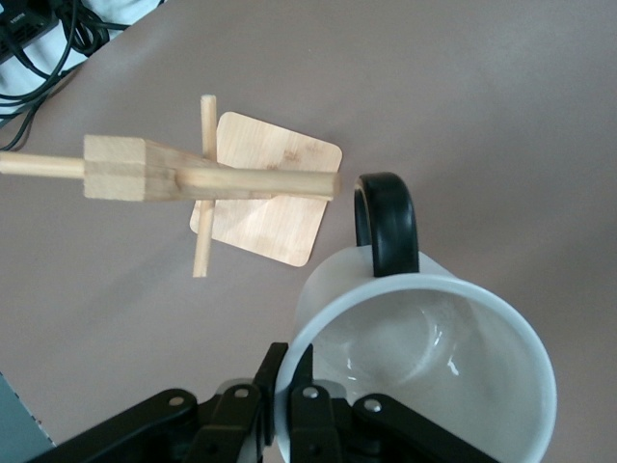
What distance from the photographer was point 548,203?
467 millimetres

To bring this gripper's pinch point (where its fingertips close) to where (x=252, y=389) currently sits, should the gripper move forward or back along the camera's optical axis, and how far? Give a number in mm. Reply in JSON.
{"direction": "back", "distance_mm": 45}

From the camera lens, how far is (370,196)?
13.6 cm

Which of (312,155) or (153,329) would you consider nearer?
(312,155)

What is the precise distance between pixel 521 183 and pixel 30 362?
0.709 meters

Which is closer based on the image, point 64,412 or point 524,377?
point 524,377

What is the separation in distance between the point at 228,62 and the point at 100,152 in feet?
1.225

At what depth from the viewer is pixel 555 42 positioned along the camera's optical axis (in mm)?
449

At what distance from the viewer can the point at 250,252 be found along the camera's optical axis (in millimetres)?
493

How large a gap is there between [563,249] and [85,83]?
25.73 inches

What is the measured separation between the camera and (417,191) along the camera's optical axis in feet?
1.557

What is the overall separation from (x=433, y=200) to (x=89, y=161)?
407 millimetres

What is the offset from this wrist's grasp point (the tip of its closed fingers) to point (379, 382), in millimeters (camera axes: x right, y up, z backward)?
(47, -18, -39)

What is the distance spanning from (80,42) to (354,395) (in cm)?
53.8

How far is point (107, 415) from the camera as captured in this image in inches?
20.76

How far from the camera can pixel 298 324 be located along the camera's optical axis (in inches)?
5.66

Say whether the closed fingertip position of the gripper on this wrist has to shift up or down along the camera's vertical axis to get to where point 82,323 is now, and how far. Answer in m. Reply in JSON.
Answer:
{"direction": "down", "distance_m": 0.060}

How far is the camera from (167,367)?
20.28 inches

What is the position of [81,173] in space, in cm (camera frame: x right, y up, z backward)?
(-10.4, 2.8, -16.8)

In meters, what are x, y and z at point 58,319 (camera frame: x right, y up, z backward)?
(-0.354, -0.118, -0.517)

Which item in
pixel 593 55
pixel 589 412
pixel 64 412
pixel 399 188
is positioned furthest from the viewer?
pixel 64 412

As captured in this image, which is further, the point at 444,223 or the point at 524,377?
the point at 444,223

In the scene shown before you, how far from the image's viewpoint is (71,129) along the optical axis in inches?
19.32

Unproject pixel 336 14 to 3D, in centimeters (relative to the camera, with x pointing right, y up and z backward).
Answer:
(3.1, 27.3, -45.9)

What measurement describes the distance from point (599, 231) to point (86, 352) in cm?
70.2

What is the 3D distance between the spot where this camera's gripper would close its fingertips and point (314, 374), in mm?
38

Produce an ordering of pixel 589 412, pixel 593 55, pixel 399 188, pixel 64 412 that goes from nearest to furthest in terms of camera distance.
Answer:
pixel 399 188
pixel 593 55
pixel 589 412
pixel 64 412
